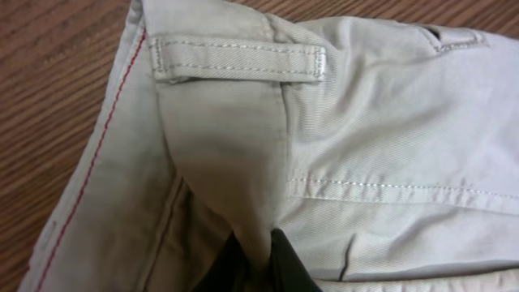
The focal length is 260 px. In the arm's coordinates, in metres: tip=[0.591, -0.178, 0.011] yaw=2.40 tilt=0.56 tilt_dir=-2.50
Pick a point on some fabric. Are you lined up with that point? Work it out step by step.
Fabric: at (323, 128)
Going straight down, the gripper lands at: (257, 239)
Offset right in the image ≈ 0.023 m
Offset up in the image ≈ 0.040 m
Image right, in the arm's axes = (cos(yaw), sin(yaw)) = (cos(2.40), sin(2.40)) = (-0.737, 0.675)
Image up, in the arm's axes = (-sin(yaw), cos(yaw)) = (-0.675, -0.737)
Move = offset right × image right + offset up × image up = 0.023 × (-0.737, 0.675) + 0.040 × (-0.675, -0.737) = (-0.044, -0.014) m
Goal = tip + move = (0.591, -0.178) + (-0.044, -0.014) = (0.547, -0.192) m
Length of the move = √((-0.044)² + (-0.014)²) = 0.046 m
Lined up (within 0.02 m)? 0.046 ≥ 0.02, so no
